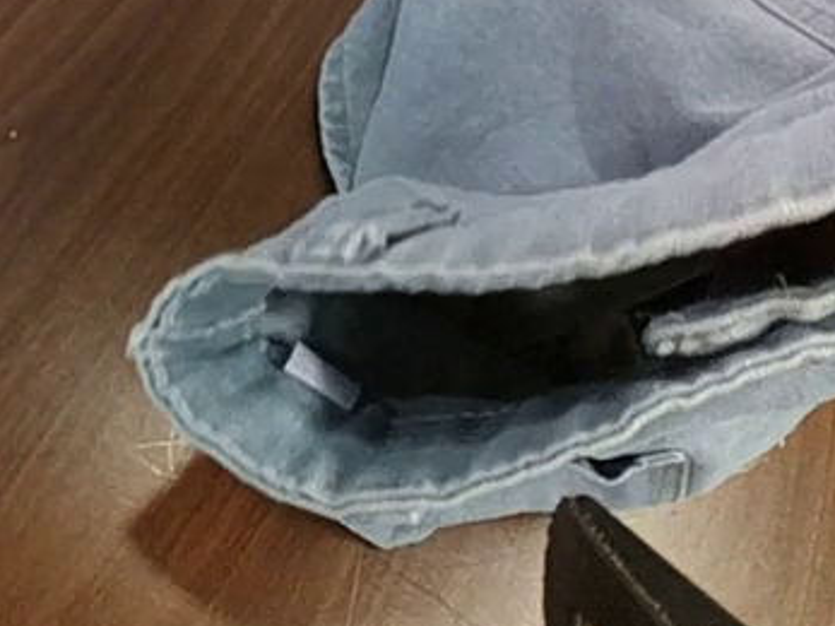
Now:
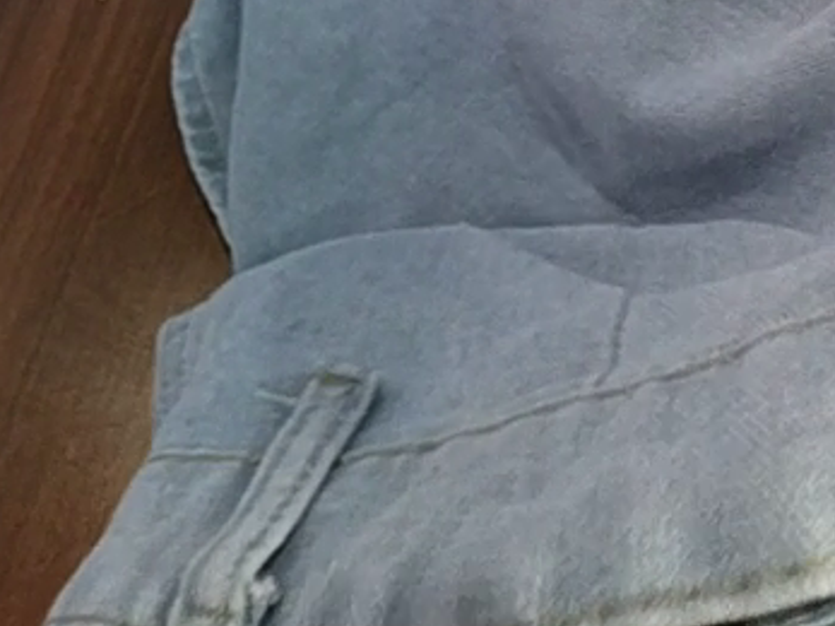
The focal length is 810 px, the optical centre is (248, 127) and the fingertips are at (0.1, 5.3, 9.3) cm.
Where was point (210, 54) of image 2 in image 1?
[359, 65]
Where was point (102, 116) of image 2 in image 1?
[258, 89]
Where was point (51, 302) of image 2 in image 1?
[182, 230]
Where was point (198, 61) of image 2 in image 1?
[346, 69]
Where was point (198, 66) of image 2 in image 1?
[345, 73]
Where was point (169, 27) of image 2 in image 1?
[327, 35]
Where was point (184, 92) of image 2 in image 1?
[328, 92]
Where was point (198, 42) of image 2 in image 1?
[350, 53]
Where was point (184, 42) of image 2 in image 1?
[335, 52]
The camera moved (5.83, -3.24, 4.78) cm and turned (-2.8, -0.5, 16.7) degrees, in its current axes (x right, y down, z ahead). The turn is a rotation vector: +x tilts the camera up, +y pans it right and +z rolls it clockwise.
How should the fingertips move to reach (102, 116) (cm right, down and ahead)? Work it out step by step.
Same point in image 1: (258, 89)
Lens distortion: small
Without the rotation = (258, 89) rotated by (2.8, 0.5, -16.7) degrees = (248, 47)
Disparity in x = 248 − 102 = 146 px
Pixels from centre = 248 − 248 = 0 px
Depth = (focal length × move right − pixels from centre × move ahead) ÷ disparity = (810 × 5.83 − 0 × 4.78) ÷ 146 = (4722.3 − 0) ÷ 146 = 4722.3 ÷ 146 = 32.3 cm
Right of the camera = (x − centre x) × depth ÷ focal length = (102 − 248) × 32.3 ÷ 810 = -5.8 cm
Down from the camera = (y − centre y) × depth ÷ focal length = (116 − 127) × 32.3 ÷ 810 = -0.4 cm
From the fingertips = (right, down, depth) − fingertips = (-5.8, -0.4, 32.3) − (0.1, 5.3, 9.3) = (-5.9, -5.7, 23.0) cm
Is that point where the fingertips would close? no
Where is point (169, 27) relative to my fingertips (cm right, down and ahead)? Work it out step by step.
Same point in image 1: (327, 35)
Lens distortion: small
Without the rotation = (327, 35) rotated by (2.8, 0.5, -16.7) degrees = (299, -25)
Disparity in x = 299 − 169 = 130 px
Pixels from centre = 299 − 248 = 51 px
Depth = (focal length × move right − pixels from centre × move ahead) ÷ disparity = (810 × 5.83 − 51 × 4.78) ÷ 130 = (4722.3 − 243.78) ÷ 130 = 4478.52 ÷ 130 = 34.5 cm
Right of the camera = (x − centre x) × depth ÷ focal length = (169 − 248) × 34.5 ÷ 810 = -3.4 cm
Down from the camera = (y − centre y) × depth ÷ focal length = (27 − 127) × 34.5 ÷ 810 = -4.3 cm
From the fingertips = (right, down, depth) − fingertips = (-3.4, -4.3, 34.5) − (0.1, 5.3, 9.3) = (-3.5, -9.6, 25.2) cm
Is that point where the fingertips would close? no
